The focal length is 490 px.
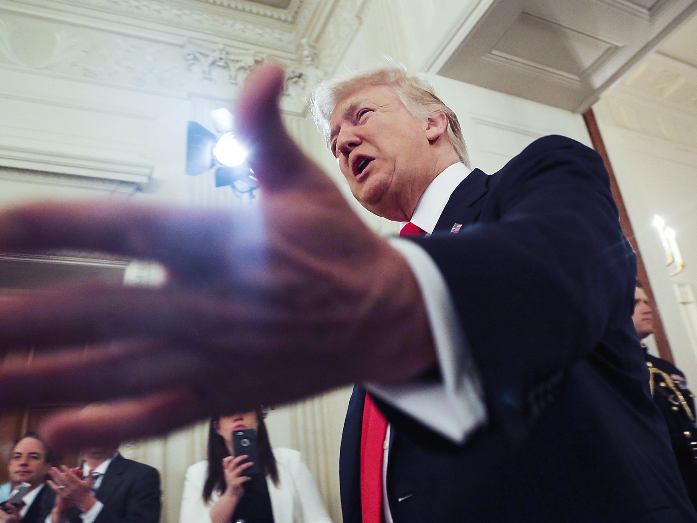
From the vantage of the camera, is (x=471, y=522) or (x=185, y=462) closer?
(x=471, y=522)

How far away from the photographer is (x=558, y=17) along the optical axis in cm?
202

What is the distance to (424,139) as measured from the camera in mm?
1130

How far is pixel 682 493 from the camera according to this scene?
0.61m

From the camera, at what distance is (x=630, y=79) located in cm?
420

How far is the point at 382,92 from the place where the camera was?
1207mm

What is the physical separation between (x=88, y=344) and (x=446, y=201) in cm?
78

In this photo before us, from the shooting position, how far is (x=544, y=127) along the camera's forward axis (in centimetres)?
235

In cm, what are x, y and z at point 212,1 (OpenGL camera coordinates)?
(-106, 202, -386)

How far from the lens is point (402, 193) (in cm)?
109

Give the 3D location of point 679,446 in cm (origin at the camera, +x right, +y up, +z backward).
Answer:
(123, -69, -188)

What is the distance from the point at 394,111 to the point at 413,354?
940mm

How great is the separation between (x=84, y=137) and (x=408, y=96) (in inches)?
106

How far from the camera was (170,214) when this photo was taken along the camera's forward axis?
272 millimetres

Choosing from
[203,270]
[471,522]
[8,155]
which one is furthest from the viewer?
[8,155]

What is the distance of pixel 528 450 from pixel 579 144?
36 centimetres

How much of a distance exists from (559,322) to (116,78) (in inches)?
148

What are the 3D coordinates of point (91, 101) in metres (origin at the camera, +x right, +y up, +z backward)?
(-1.71, 1.06, -3.23)

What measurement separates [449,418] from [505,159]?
202 cm

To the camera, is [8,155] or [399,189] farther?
[8,155]

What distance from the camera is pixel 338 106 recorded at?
49.7 inches

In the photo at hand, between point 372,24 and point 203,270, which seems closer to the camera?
point 203,270

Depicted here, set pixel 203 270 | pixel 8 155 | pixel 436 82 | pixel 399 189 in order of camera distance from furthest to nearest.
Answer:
1. pixel 8 155
2. pixel 436 82
3. pixel 399 189
4. pixel 203 270
